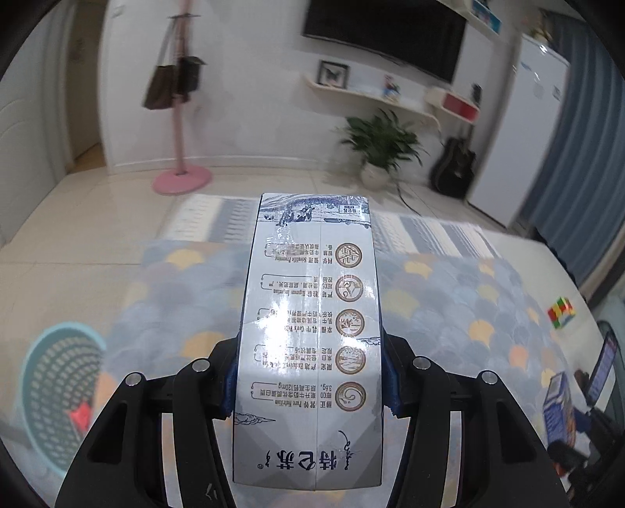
Along the viewing direction, how far away is the spot at [177, 124], in centimeters? Roughly is fine. Say it as you would aloud. -> ninety-nine centimetres
The spot at [133, 174] and the spot at [448, 346]: which of them is farther from the lens? -> the spot at [133, 174]
Camera-to-spot at [165, 125] range, in centimeters? Roughly is fine. Say it as you would aloud. -> one hundred fourteen centimetres
So which is further, the spot at [470, 339] or the spot at [272, 184]? -> the spot at [272, 184]
distance the spot at [133, 174] and the spot at [386, 358]
Use centimeters. Roughly is fine. Say it as you would aloud. -> one hundred eighty-two centimetres
Is the spot at [386, 358] nearer than 14 centimetres to the camera or not? -> yes
How much distance lies between the spot at [448, 346] and the spot at [272, 184], point to point, in centimeters? Roughly is fine. Say it as you would aloud. -> one hundred twenty-six centimetres
